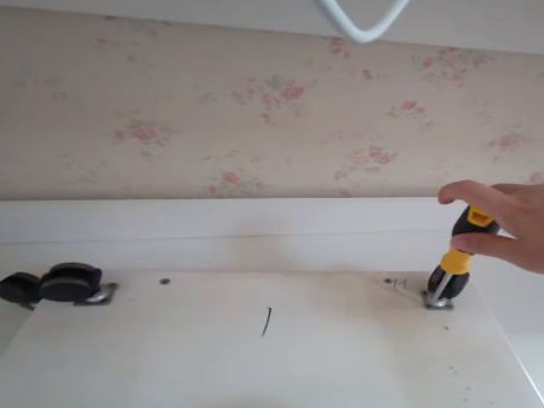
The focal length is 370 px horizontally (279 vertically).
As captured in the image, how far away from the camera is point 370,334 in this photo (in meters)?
0.37

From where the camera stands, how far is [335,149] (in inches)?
21.86

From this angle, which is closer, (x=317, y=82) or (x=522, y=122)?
(x=317, y=82)

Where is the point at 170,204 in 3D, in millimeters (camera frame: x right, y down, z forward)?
(-158, 2, 628)

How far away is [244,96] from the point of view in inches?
18.89

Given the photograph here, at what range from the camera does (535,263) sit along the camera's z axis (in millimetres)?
195

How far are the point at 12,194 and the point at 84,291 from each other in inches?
12.72

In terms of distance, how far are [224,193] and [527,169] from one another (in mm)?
562

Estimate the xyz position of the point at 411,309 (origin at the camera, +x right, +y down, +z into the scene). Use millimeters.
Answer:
(161, 161, 395)

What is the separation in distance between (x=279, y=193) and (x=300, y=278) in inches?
9.04

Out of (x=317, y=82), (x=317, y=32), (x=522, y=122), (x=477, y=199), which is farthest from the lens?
(x=522, y=122)

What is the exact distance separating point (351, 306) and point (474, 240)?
208 millimetres

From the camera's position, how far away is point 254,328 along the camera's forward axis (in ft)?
1.25

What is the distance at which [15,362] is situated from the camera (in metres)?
0.37

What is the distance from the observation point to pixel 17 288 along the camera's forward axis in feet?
1.76

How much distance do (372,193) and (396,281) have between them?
0.26 meters

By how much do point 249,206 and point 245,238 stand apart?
0.07 metres

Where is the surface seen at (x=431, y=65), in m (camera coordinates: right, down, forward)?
(0.208, -0.238, 0.451)

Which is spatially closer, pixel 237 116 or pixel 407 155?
pixel 237 116

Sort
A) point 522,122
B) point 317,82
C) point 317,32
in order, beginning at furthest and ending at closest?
point 522,122, point 317,82, point 317,32

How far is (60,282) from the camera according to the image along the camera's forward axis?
0.40m

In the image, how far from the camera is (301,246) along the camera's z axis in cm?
60.1

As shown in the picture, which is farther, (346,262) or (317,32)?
(346,262)
